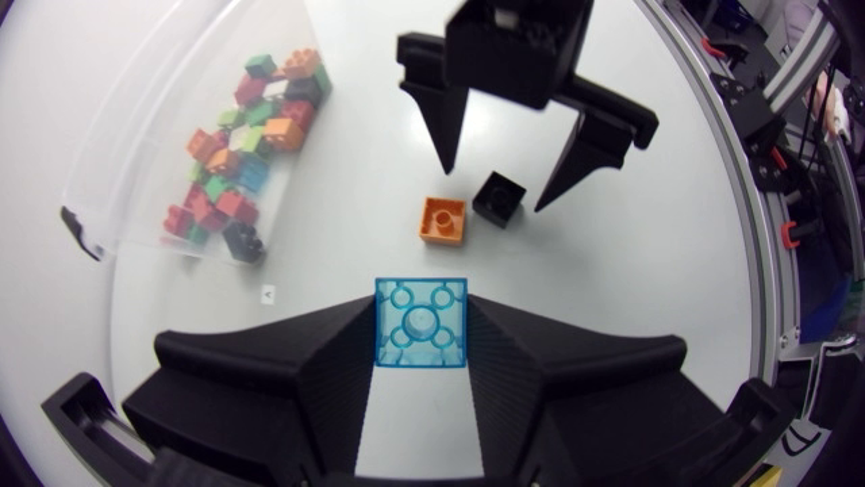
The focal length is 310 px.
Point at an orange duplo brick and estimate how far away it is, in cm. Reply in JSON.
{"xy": [442, 221], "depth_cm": 23.9}
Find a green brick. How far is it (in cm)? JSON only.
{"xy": [260, 65], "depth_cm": 20.0}
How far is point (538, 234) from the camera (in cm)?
23.5
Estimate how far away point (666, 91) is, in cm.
25.8
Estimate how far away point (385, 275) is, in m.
0.245
